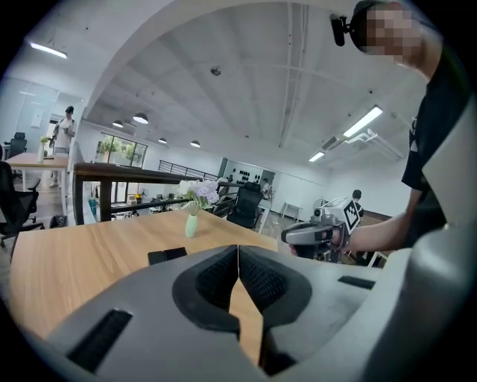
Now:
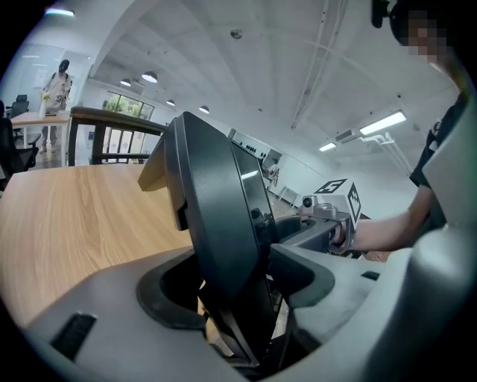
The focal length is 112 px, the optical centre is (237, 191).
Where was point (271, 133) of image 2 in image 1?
[261, 155]
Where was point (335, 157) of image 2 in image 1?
[325, 164]
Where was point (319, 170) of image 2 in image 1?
[313, 179]
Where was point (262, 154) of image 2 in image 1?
[256, 177]
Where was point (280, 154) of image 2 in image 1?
[273, 173]
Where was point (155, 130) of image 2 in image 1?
[158, 179]
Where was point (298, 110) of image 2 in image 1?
[282, 130]
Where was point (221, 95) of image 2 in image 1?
[209, 128]
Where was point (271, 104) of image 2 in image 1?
[256, 129]
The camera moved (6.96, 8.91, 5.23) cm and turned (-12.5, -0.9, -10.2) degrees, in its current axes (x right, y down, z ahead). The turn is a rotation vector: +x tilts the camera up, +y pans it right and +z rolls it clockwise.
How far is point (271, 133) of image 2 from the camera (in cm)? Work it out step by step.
Same point in image 1: (261, 155)
Lens distortion: too large to triangulate
Estimated depth ≈ 501.1 cm
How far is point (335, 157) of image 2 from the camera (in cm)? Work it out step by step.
Same point in image 1: (325, 164)
Lens distortion: too large to triangulate
Estimated depth ≈ 417.4 cm
